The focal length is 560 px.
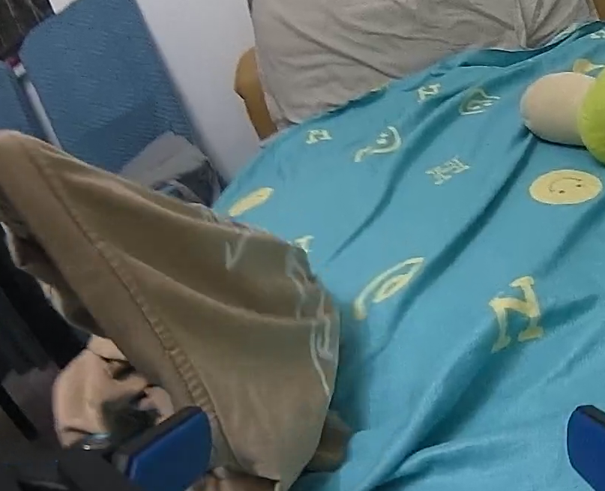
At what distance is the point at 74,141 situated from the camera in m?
1.279

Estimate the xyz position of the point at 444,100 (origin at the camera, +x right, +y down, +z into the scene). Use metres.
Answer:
(0.191, -0.204, 0.737)

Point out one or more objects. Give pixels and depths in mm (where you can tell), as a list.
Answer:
- grey pillow (411,10): 910 mm
- teal sheet (531,279)
- tan garment (202,294)

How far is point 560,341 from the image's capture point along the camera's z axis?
0.287 meters

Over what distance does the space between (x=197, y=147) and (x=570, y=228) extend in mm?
1074

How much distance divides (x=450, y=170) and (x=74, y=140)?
1052 millimetres

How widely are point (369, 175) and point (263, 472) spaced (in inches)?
17.03

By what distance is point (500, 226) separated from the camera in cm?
40.9

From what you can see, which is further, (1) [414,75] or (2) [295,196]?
(1) [414,75]

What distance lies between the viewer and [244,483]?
0.232 m

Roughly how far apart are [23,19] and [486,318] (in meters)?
1.536

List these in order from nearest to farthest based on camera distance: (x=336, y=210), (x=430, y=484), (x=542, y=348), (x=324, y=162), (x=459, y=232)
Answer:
(x=430, y=484) → (x=542, y=348) → (x=459, y=232) → (x=336, y=210) → (x=324, y=162)

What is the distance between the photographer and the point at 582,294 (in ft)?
1.009

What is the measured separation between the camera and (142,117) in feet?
4.184

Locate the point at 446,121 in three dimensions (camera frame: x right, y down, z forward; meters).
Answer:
(0.169, -0.152, 0.642)

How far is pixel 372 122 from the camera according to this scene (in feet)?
2.588

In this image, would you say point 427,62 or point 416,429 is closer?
point 416,429

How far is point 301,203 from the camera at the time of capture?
0.618m
